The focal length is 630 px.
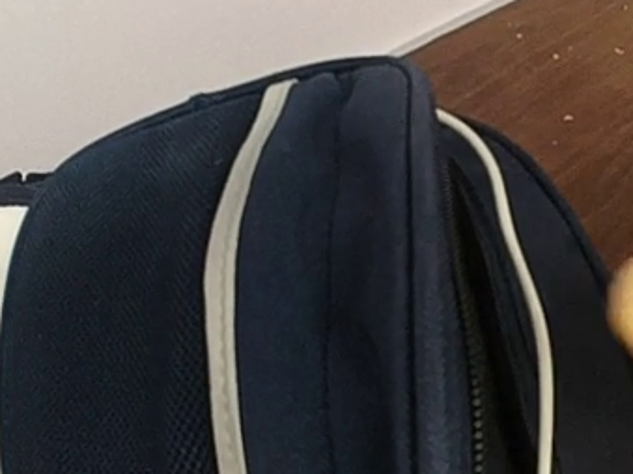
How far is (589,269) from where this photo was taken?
0.183 metres

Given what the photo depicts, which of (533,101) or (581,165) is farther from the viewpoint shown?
(533,101)

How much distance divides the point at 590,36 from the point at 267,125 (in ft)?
1.514

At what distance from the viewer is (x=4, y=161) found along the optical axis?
420 mm

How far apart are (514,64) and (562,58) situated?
0.142ft

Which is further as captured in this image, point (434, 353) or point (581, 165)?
point (581, 165)

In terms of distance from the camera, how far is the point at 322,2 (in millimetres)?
499

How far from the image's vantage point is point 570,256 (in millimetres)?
184

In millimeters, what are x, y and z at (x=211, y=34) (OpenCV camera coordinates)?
(-83, -154, 463)

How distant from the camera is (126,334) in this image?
0.517 ft

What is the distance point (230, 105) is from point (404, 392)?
118 mm

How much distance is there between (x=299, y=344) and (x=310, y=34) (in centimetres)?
42.7

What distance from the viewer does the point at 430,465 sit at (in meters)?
0.080

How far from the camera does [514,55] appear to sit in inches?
20.23

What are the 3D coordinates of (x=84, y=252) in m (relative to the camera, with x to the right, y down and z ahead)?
(-0.068, 0.004, 0.178)

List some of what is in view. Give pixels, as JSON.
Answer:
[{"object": "zipper", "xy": [475, 441]}]

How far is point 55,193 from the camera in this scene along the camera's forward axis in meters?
0.199

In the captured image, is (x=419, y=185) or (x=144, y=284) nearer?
(x=419, y=185)
